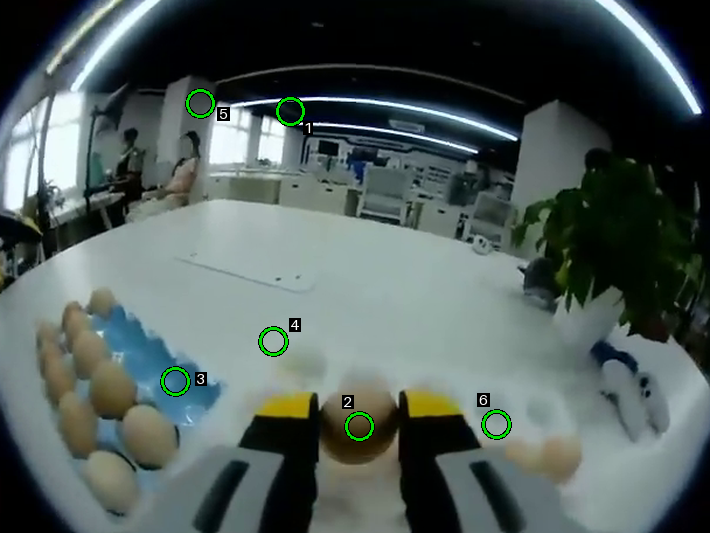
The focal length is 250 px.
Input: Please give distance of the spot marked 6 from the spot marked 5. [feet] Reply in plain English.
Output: Around 15.9 ft, point to point.
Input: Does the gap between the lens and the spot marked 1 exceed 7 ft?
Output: Yep.
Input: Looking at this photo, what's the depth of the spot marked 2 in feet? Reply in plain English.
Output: The spot marked 2 sits about 0.3 ft away.
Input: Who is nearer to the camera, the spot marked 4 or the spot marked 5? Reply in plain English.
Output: The spot marked 4 is nearer the lens.
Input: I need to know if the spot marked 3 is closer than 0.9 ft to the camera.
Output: Yep.
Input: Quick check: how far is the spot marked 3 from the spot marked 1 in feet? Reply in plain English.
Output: My estimate is 21.2 ft.
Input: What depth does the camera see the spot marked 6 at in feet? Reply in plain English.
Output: Around 0.5 ft.
